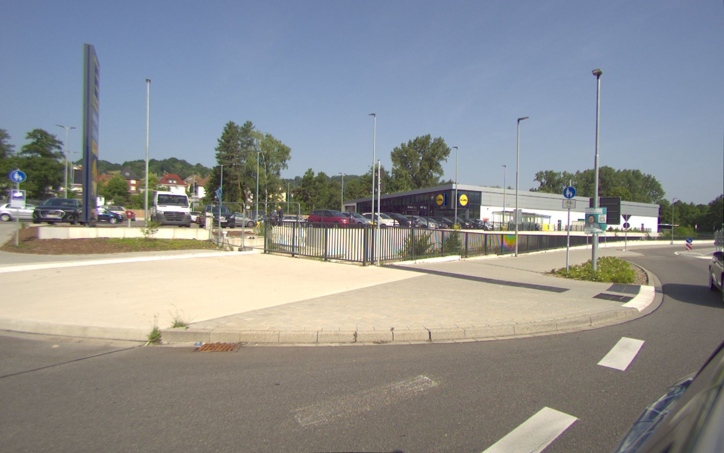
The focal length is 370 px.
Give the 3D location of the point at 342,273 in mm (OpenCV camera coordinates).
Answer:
(-386, 1329, 10190)

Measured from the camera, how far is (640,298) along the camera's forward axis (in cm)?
774

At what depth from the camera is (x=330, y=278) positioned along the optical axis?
9263 mm

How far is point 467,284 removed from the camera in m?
8.63

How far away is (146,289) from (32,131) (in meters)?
94.5

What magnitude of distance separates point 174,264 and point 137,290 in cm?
392

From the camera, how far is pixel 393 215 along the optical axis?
91.8 ft

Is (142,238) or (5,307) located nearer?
(5,307)

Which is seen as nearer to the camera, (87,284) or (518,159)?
(87,284)

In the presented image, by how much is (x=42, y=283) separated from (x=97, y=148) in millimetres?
13512

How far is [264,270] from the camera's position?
10.3m

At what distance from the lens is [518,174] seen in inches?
876

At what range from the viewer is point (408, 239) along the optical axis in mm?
24334

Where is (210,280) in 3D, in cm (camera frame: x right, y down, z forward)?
(-334, 128, 853)

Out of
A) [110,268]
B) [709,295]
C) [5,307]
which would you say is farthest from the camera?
[110,268]

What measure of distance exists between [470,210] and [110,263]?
56.0m

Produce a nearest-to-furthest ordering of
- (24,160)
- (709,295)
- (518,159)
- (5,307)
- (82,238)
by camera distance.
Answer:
(5,307)
(709,295)
(82,238)
(518,159)
(24,160)

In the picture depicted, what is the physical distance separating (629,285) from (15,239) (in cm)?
2186

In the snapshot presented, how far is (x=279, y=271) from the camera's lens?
10057mm

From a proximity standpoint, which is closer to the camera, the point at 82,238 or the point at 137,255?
the point at 137,255

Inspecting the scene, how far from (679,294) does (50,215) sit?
26055 millimetres

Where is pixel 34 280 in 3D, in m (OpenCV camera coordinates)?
(-7.19, 1.24, 8.35)

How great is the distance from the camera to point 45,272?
9.28 metres
